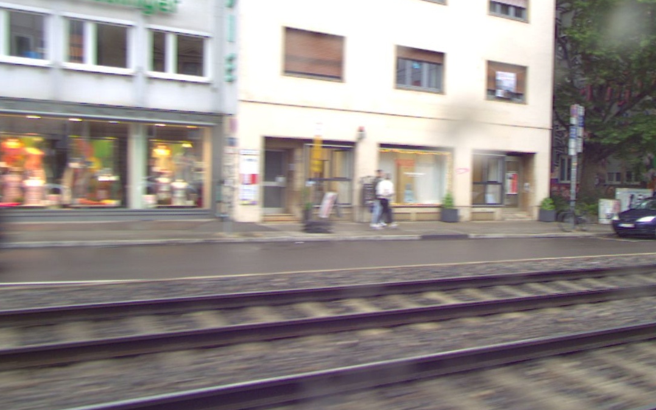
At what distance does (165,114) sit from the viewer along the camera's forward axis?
18.9 m

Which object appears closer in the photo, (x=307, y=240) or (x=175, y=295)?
(x=175, y=295)

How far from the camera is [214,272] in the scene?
388 inches

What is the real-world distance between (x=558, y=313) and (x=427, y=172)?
16.5m

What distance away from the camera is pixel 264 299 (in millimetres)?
7384

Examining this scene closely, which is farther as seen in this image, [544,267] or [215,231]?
[215,231]

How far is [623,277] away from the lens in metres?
10.2

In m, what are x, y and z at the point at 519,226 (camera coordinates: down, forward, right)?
(0.73, 20.92, 6.75)

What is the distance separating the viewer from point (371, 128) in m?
21.0

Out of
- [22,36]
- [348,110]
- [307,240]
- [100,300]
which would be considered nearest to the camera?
[100,300]

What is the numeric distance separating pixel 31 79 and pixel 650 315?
16771 mm

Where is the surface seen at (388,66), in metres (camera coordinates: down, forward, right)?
(-4.78, 21.31, 2.16)

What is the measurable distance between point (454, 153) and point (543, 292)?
14617 mm

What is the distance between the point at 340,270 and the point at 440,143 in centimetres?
1392

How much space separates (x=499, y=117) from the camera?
24.0 metres

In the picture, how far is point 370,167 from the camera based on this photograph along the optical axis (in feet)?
69.2

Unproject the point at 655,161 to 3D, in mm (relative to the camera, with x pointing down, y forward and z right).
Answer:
(-2558, 35795, 20061)

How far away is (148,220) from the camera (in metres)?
18.8

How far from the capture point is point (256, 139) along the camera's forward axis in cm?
1901

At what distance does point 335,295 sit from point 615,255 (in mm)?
7596

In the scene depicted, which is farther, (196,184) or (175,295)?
(196,184)

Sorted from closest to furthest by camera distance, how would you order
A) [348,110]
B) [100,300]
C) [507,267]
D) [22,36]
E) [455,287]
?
1. [100,300]
2. [455,287]
3. [507,267]
4. [348,110]
5. [22,36]

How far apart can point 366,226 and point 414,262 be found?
8166 millimetres
